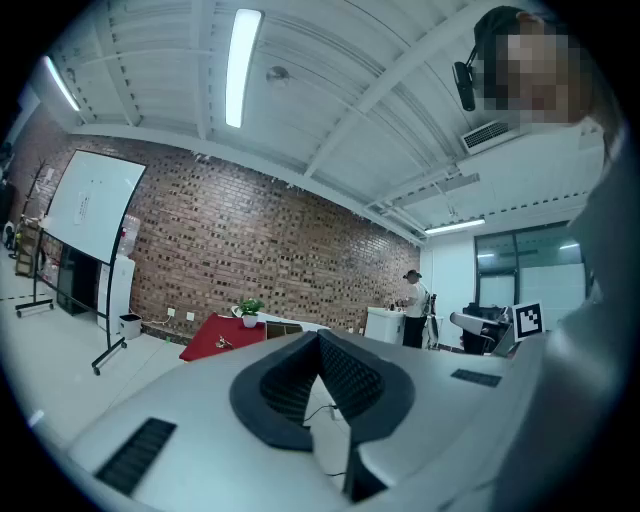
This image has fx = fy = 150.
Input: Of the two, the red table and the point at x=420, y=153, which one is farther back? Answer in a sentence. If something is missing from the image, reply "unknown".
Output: Between the red table and the point at x=420, y=153, the more distant from the lens is the point at x=420, y=153.
